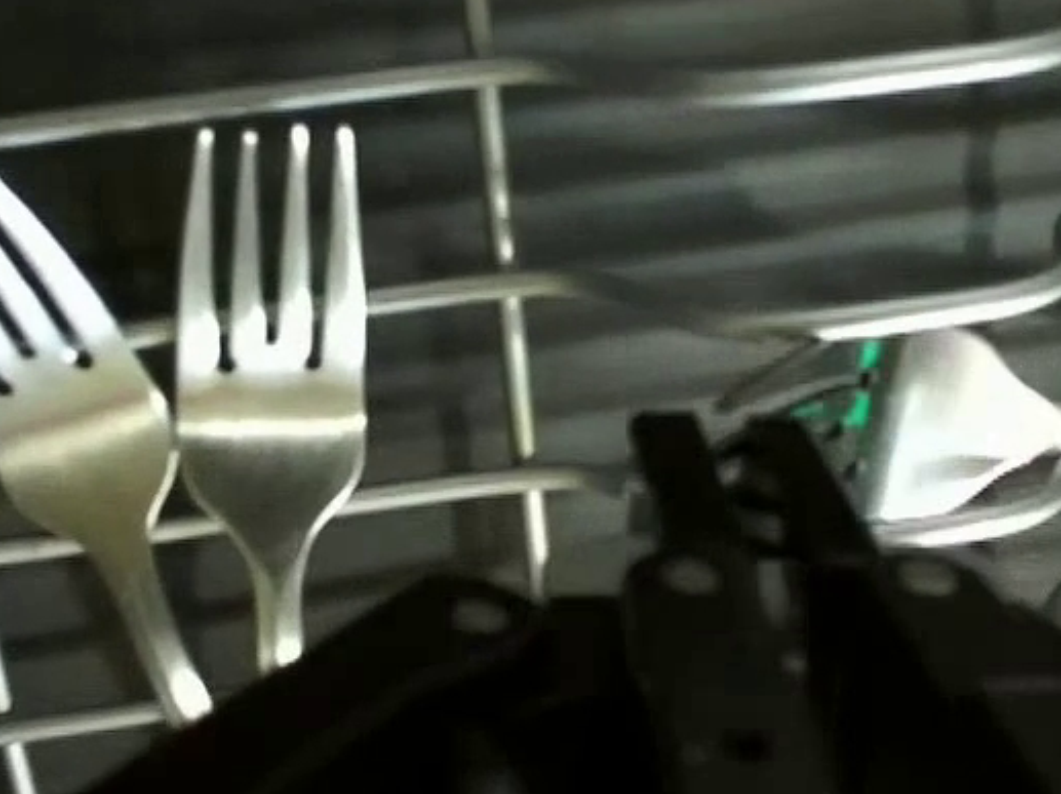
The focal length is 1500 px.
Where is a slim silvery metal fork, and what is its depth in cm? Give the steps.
Pixel: (269, 364)
Opposite edges: (177, 398), (362, 398)
Size in the image = 362 - 177 = 185 px
Actual size: about 2.6 cm
Distance = focal length * actual size / size in the image = 1500 * 2.6 / 185 = 21.1 cm
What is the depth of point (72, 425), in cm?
21.2
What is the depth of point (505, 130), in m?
0.22
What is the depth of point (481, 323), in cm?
22.5
